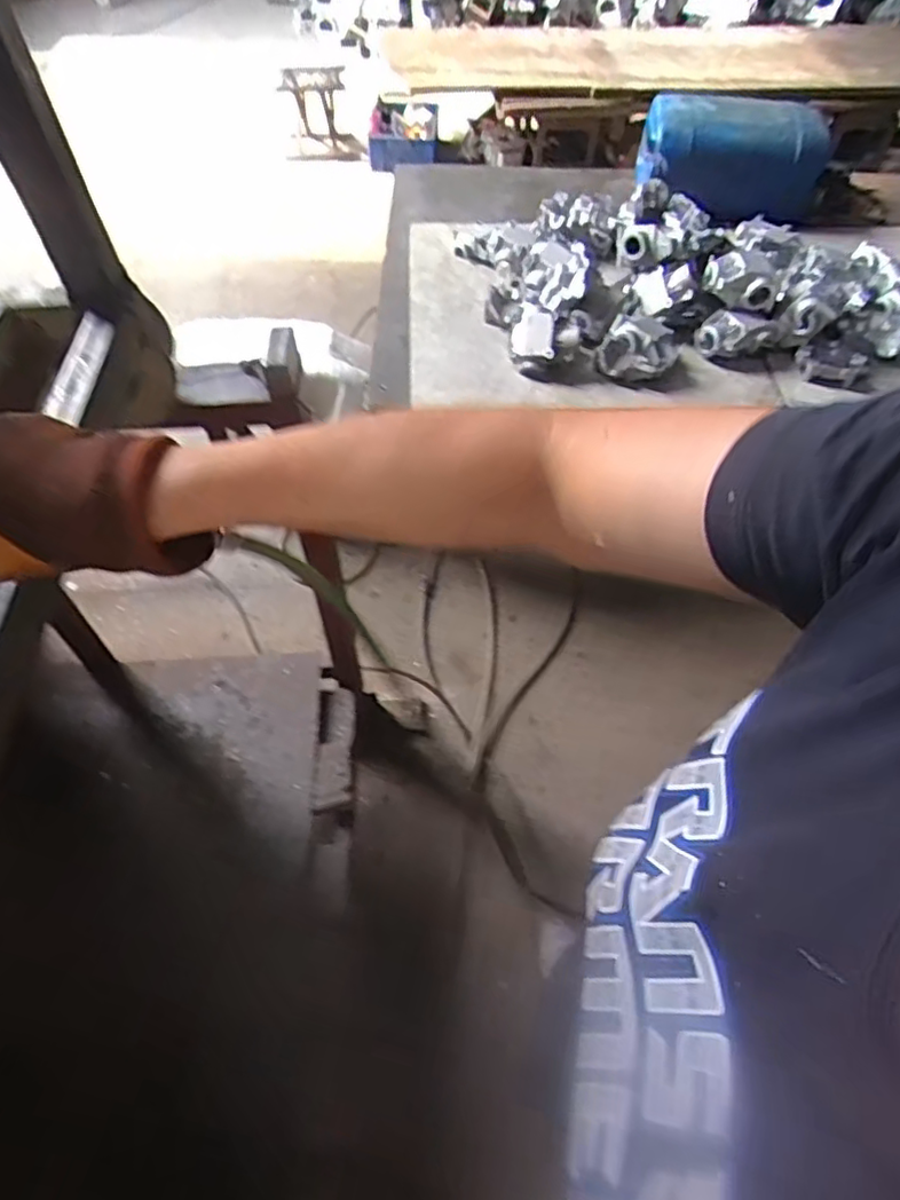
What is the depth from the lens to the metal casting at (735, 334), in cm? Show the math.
Edge pixels: (695, 333), (776, 336)
True span parallel to the image plane ≈ 18.3 cm
Span in the image = √((776 - 695)² + (336 - 333)²) = 81 px
Focal length ≈ 700 px
Depth = focal length · true span / span in the image = 700 · 18.3 / 81 = 158.1 cm
